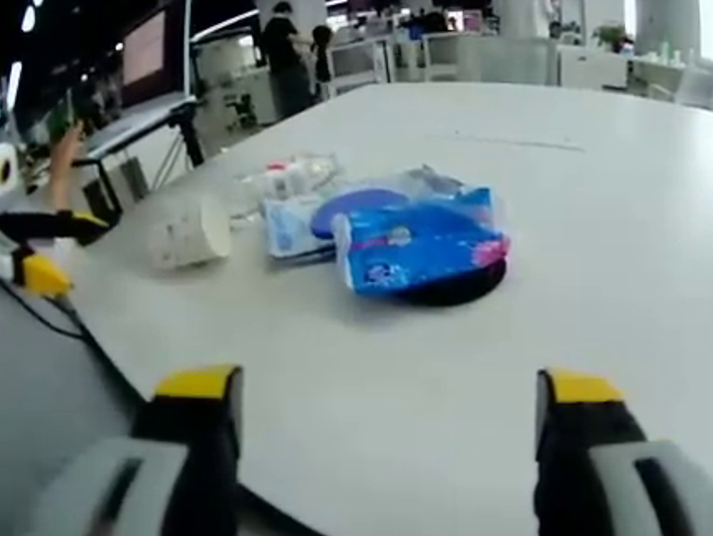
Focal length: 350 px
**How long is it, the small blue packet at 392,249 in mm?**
134mm

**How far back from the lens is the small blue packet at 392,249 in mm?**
271mm

